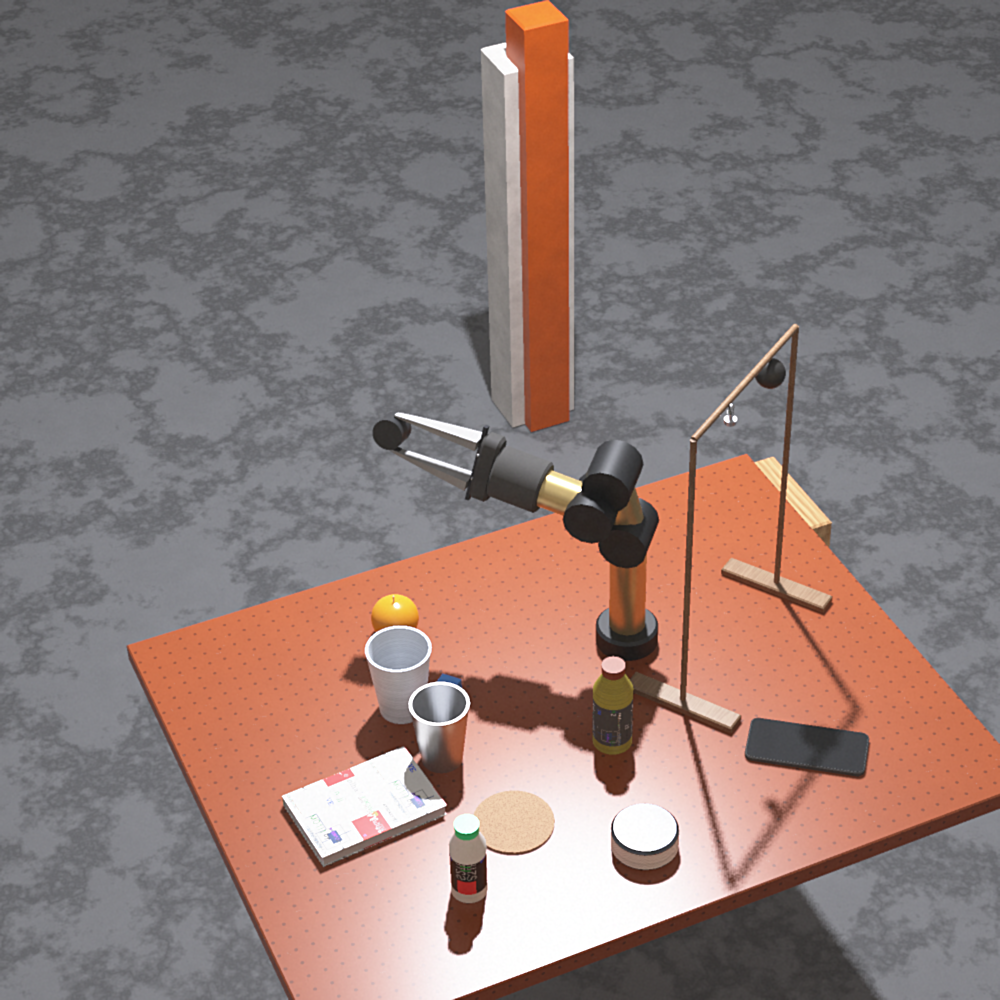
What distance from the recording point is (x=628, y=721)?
2.896 m

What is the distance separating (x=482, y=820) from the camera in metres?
2.834

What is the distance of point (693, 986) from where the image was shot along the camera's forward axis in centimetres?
357.8

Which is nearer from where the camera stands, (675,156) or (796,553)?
(796,553)

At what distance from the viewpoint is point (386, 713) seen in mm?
2968

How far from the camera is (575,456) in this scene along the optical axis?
15.177 ft

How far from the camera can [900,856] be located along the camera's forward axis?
12.392 ft

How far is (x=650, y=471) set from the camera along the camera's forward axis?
15.036 ft

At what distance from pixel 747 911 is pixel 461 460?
1.296m

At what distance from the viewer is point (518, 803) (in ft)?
9.365

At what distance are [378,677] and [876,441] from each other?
1.993 metres

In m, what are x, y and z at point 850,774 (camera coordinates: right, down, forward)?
(0.450, 0.352, 2.881)

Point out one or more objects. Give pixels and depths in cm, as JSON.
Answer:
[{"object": "coaster", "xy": [515, 822], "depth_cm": 283.0}, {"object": "ball", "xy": [772, 374], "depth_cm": 283.0}]

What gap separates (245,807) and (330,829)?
0.127m

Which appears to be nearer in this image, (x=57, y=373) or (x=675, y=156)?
(x=57, y=373)

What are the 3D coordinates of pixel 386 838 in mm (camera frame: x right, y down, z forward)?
(-142, 425, 2818)

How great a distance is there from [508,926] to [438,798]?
8.41 inches
